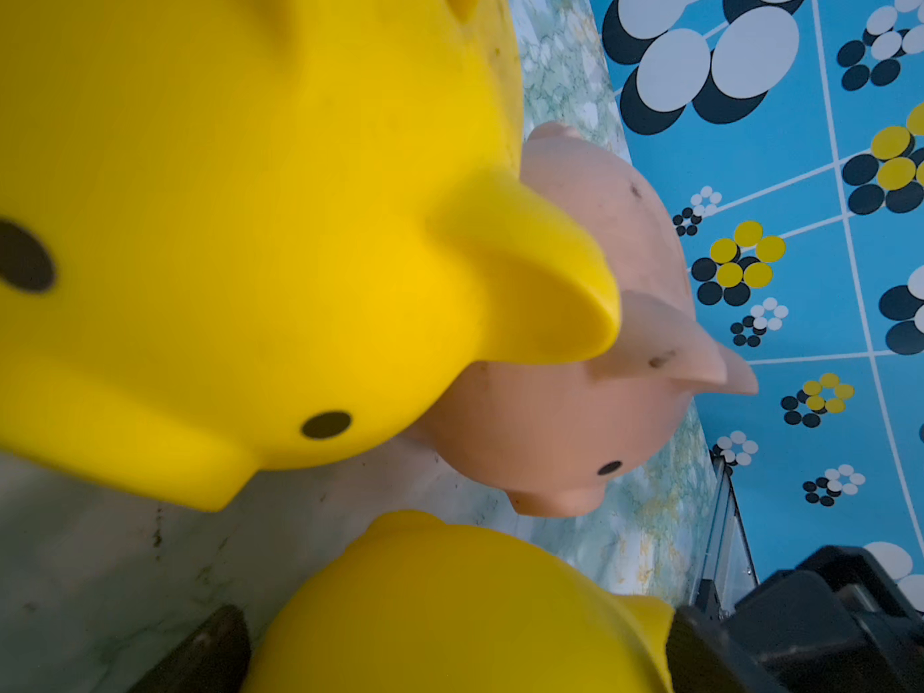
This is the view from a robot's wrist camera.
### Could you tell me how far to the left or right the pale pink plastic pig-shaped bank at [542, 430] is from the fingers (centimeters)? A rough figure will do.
3 cm right.

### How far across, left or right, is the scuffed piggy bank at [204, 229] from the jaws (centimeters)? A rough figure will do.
3 cm left, roughly.

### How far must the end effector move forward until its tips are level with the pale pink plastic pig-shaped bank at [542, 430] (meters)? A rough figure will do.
Still 0.04 m.

